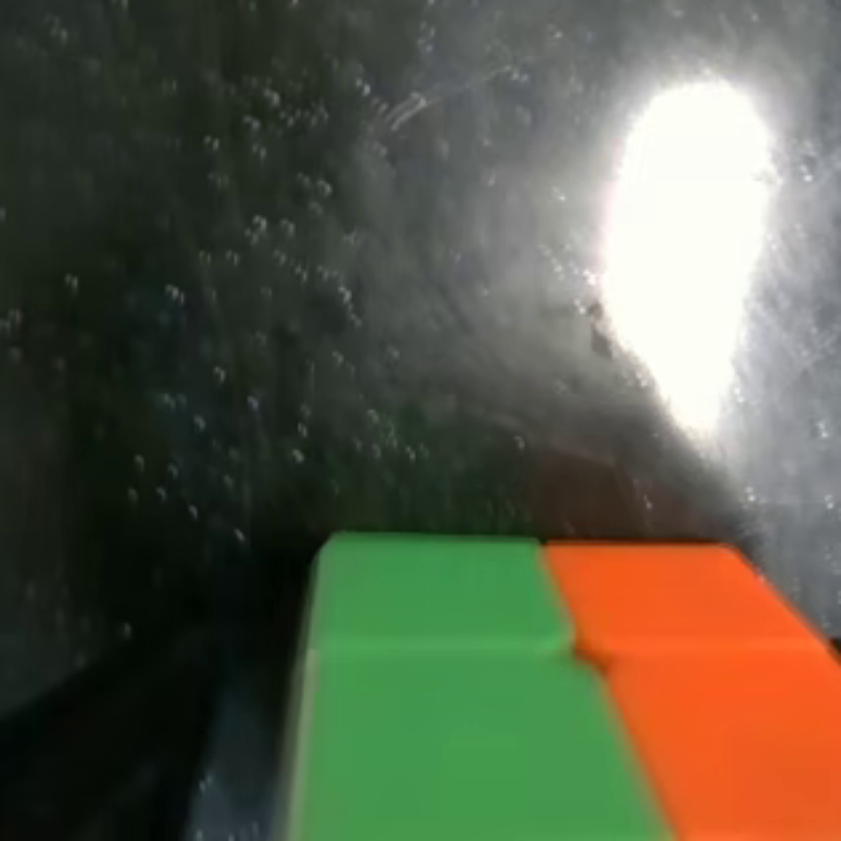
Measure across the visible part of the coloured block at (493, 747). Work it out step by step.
Physical span ≈ 2.5 cm
Edges: (302, 747), (626, 747)
Apparent span = 626 - 302 = 324 px
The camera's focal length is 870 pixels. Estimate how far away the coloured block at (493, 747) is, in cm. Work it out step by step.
Distance = focal length × physical span / apparent span = 870 × 2.5 / 324 = 6.7 cm
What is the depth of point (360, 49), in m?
0.093
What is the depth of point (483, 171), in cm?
9.8
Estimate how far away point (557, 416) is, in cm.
10.5
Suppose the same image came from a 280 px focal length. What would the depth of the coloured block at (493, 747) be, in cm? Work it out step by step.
Distance = focal length × physical span / apparent span = 280 × 2.5 / 324 = 2.2 cm
